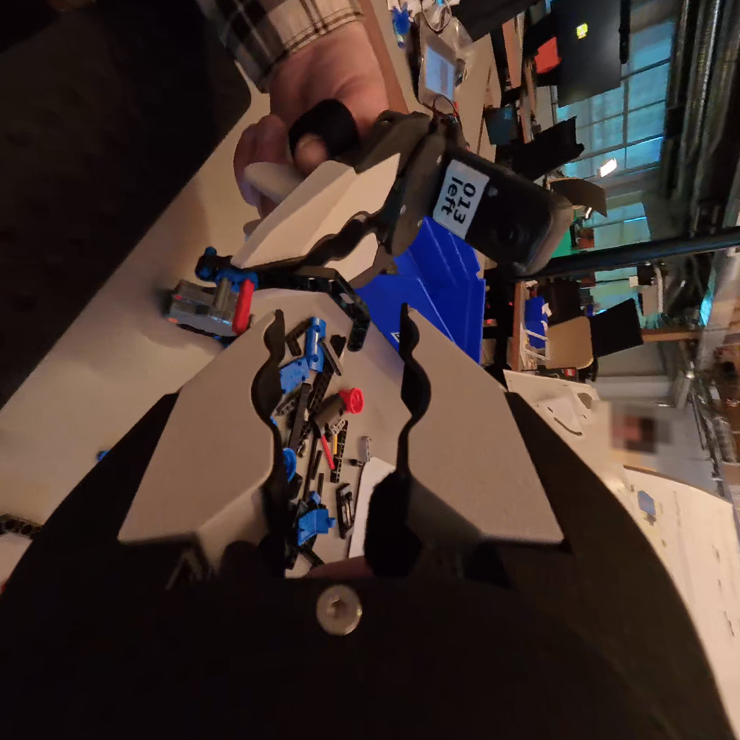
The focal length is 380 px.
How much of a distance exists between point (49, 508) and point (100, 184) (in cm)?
18.2

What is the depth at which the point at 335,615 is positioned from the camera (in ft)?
0.176

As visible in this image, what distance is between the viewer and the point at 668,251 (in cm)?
97.1

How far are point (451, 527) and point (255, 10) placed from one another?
279 mm

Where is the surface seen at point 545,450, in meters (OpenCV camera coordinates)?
(0.035, 0.016, 0.082)

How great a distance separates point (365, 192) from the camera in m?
0.169

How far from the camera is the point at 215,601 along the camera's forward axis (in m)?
0.051

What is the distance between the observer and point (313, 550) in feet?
1.301

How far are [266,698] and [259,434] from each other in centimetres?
4.4

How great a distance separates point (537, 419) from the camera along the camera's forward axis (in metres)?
0.089

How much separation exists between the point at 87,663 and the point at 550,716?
2.08 inches

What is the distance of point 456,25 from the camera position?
0.745 meters

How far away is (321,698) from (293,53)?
28.1 cm

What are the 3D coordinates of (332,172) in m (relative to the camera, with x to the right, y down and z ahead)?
(-0.016, -0.083, 0.151)

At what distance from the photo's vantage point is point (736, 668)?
500 mm

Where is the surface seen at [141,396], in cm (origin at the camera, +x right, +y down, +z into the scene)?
(-15.1, 1.6, 24.0)

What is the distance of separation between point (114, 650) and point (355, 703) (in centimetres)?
2.9

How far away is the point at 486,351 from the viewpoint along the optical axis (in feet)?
12.018
